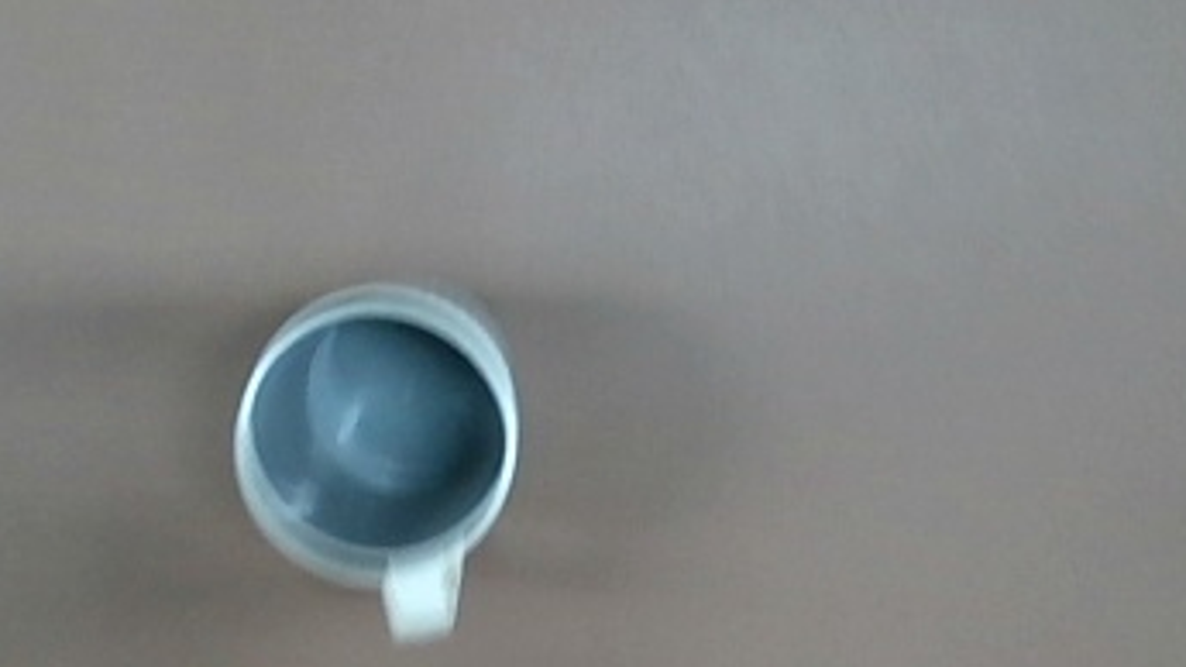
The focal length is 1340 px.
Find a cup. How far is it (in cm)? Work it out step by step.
Location: (379, 417)
Edge pixels: (321, 574), (440, 288)
Span in the image = sqrt((440 - 321)^2 + (574 - 288)^2) = 310 px
Actual span ≈ 10.1 cm
Distance = focal length * actual span / span in the image = 1340 * 10.1 / 310 = 43.7 cm
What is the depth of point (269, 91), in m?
0.470
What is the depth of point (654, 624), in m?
0.493
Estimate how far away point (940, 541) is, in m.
0.490
